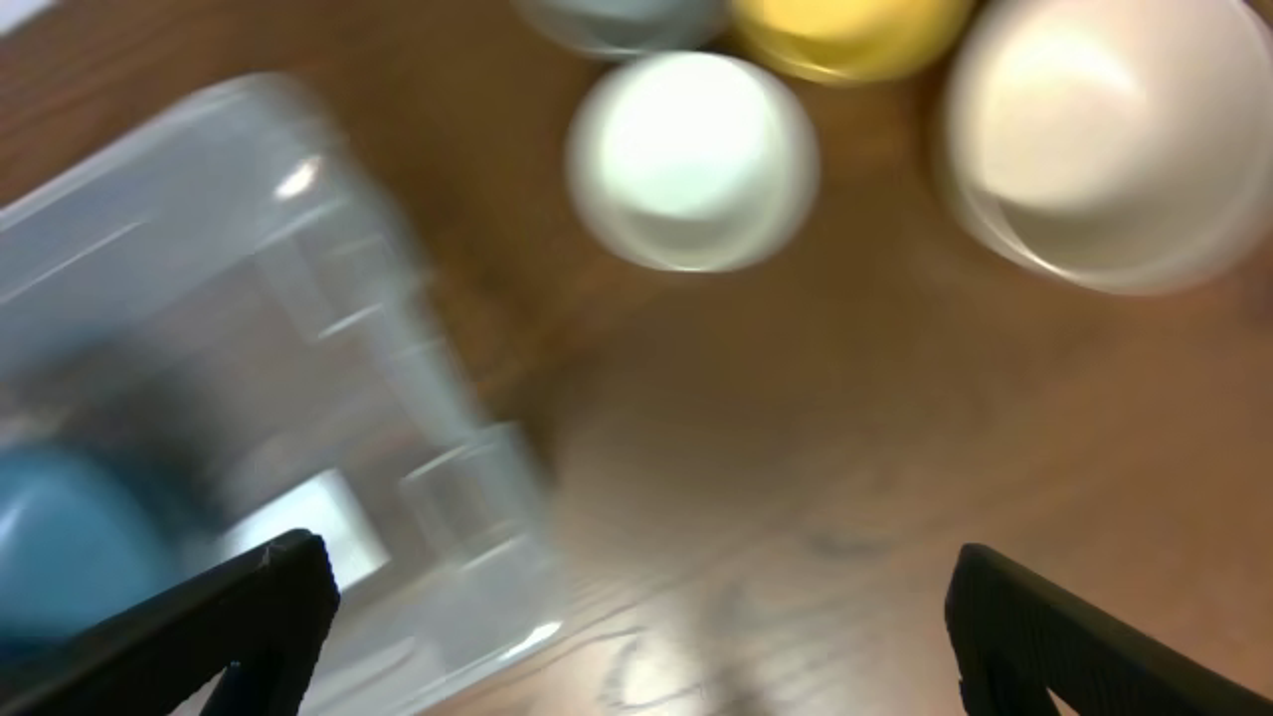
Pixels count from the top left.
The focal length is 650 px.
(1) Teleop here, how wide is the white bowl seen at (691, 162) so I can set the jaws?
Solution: ~15.2 centimetres.
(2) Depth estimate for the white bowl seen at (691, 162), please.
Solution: ~39.2 centimetres.
